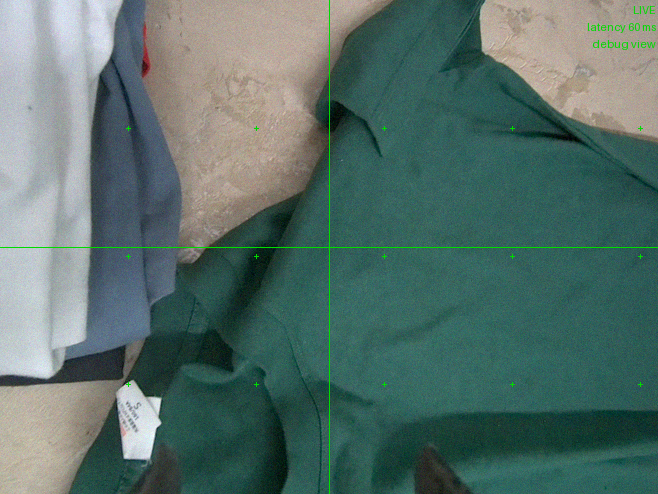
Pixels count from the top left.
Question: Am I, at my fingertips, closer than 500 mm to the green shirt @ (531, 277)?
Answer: Yes.

